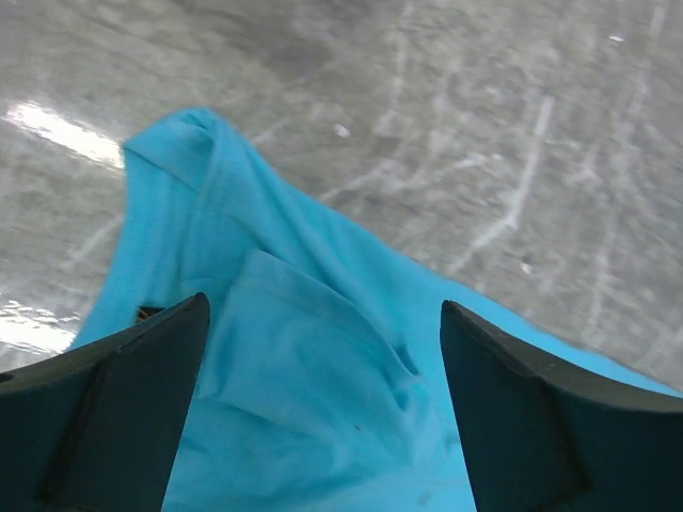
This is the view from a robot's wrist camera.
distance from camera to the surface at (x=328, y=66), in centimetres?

approx. 23.6 centimetres

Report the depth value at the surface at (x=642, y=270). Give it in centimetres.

approx. 37.4 centimetres

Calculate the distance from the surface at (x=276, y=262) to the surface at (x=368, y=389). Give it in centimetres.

approx. 10.0 centimetres

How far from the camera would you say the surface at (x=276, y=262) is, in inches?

approx. 9.1 inches

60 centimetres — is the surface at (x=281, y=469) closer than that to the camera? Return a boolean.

true

